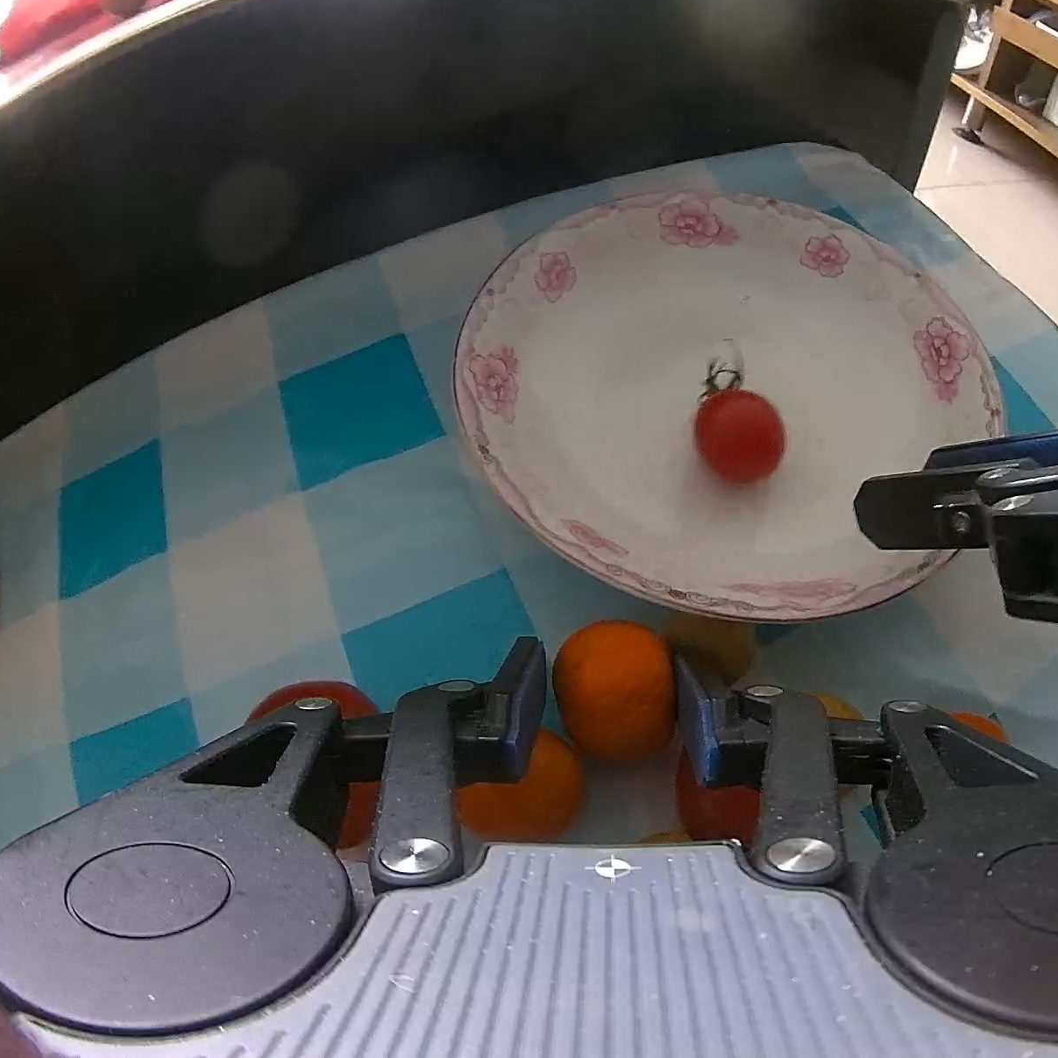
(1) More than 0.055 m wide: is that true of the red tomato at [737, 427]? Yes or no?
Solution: no
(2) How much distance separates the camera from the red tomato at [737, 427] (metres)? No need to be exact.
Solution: It's 0.20 m away.
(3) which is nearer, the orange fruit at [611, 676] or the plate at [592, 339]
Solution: The orange fruit, by the look of it.
